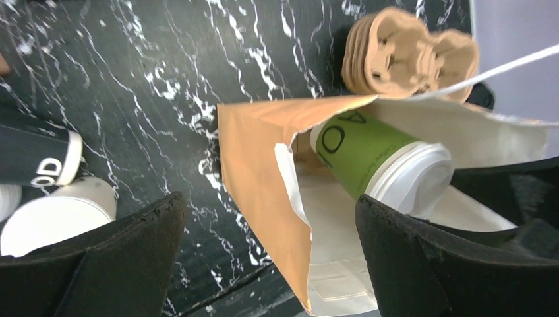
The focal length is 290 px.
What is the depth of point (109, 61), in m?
0.334
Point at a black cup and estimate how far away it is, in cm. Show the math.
Location: (33, 155)
Edges: (41, 120), (41, 187)
Size in pixels = 187 - 120 = 67 px
Real size: about 6.8 cm
Distance = focal length * real size / size in pixels = 290 * 6.8 / 67 = 29.4 cm
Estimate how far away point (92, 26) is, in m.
0.319
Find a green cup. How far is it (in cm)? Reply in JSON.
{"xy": [362, 152], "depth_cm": 24.2}
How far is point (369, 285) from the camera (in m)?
0.223
